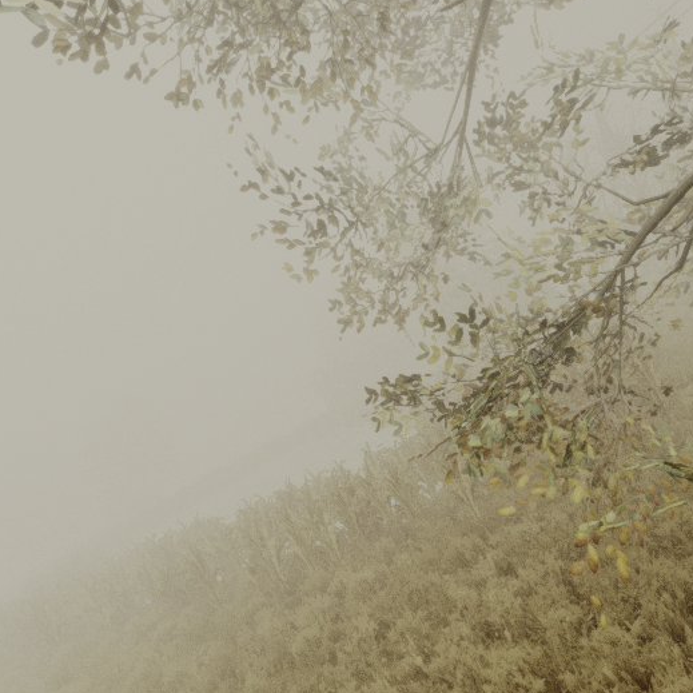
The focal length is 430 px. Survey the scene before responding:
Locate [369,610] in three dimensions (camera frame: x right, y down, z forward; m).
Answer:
(0.36, 4.23, 6.49)

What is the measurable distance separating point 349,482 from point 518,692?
5.43 metres

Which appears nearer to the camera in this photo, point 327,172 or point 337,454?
point 327,172

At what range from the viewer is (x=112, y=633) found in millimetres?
11547

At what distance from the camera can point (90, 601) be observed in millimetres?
13536

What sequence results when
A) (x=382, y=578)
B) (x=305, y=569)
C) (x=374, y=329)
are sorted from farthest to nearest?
1. (x=374, y=329)
2. (x=305, y=569)
3. (x=382, y=578)

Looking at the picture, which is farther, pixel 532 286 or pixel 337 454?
pixel 337 454

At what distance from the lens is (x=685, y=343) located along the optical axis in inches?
455

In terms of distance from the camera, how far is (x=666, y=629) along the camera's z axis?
12.9ft

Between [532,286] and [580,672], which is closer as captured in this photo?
[580,672]

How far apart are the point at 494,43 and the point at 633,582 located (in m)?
9.17

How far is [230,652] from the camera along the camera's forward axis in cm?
707

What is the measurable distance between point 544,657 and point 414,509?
4.90m

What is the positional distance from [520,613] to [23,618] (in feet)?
58.2

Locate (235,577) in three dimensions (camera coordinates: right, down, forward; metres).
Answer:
(-3.05, 6.41, 11.39)

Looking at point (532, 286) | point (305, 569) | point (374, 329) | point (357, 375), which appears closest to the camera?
point (532, 286)

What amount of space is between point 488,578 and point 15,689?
13439mm

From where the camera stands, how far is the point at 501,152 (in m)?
6.73

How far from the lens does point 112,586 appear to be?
13.4m

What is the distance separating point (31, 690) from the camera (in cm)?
1088
